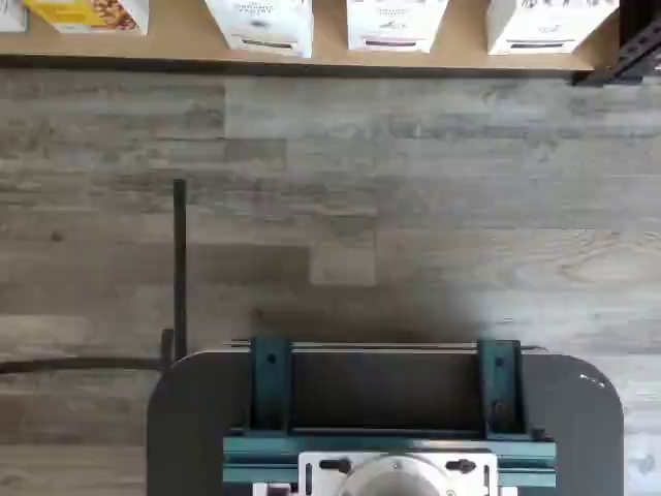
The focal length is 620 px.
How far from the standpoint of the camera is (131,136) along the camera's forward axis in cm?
99.4

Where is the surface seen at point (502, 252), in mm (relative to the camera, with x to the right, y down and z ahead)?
(261, -11, 997)

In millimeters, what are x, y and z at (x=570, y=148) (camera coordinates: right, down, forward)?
(371, -178, 1005)

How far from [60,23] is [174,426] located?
58.6 cm

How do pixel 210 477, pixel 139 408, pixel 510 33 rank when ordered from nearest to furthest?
pixel 210 477 → pixel 510 33 → pixel 139 408

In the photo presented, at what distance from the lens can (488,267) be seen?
39.22 inches

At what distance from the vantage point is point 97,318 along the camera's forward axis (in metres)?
0.988

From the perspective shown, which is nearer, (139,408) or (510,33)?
(510,33)

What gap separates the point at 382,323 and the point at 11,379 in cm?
59.0

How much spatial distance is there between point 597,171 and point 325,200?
1.436 feet

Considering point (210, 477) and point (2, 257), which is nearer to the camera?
point (210, 477)

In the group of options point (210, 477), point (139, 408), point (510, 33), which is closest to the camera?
point (210, 477)

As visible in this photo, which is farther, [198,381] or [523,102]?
[523,102]

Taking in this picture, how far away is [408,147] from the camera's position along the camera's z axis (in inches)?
39.38

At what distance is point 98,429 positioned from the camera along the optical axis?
38.78 inches

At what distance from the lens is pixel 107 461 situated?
38.72 inches

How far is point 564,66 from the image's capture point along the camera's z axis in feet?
3.035

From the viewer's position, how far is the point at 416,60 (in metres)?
0.929

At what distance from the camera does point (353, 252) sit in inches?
39.12

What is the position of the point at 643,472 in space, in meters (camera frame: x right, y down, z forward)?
(0.481, 0.336, 0.989)

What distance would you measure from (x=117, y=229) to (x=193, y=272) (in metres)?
0.137

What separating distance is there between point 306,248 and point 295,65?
10.97 inches

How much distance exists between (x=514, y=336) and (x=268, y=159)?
485mm
